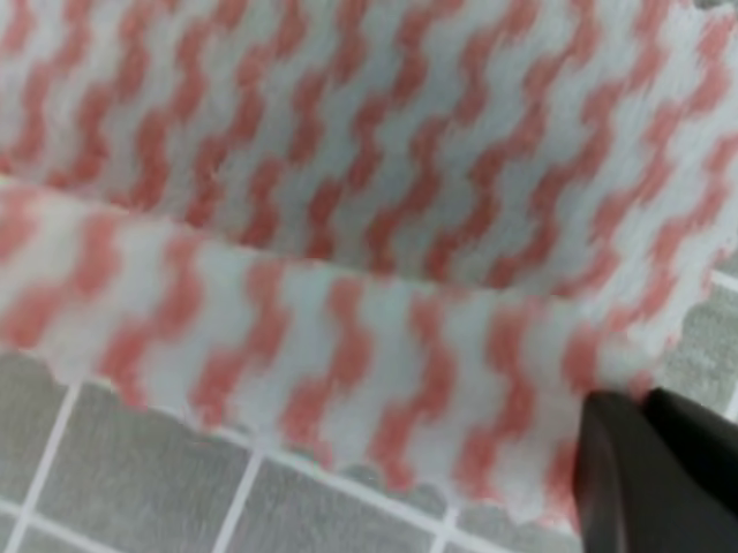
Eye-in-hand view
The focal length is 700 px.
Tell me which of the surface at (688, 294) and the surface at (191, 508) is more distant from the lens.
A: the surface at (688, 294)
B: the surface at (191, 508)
B
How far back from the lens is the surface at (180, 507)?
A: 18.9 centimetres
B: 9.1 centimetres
A
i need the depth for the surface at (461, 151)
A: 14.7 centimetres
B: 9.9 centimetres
A
